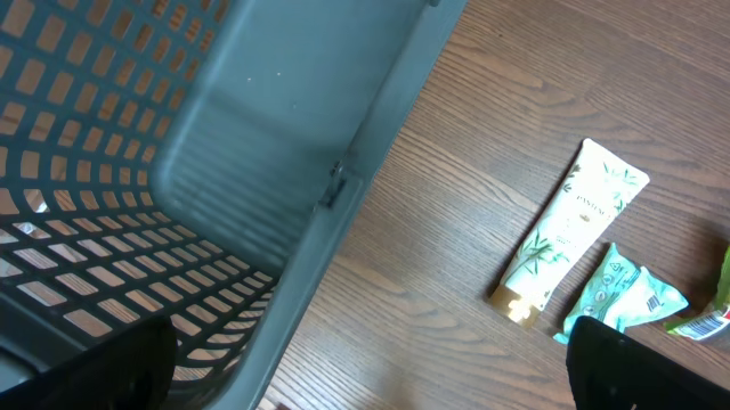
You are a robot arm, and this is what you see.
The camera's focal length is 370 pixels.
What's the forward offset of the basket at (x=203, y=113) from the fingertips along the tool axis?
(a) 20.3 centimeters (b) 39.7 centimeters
(b) 39.7 centimeters

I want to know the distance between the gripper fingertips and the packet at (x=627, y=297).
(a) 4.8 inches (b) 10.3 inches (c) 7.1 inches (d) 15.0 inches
(d) 15.0 inches

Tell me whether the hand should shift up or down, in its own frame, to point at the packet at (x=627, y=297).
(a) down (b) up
(a) down

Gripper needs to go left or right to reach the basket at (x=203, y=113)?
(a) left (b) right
(a) left

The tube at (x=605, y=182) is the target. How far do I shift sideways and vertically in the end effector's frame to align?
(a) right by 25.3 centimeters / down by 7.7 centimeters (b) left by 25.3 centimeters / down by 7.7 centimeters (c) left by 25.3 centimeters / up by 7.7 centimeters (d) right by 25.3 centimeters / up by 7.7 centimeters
(a) right by 25.3 centimeters / down by 7.7 centimeters

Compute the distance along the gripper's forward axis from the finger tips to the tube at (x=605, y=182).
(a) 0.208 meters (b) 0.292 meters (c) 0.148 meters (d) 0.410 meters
(b) 0.292 meters

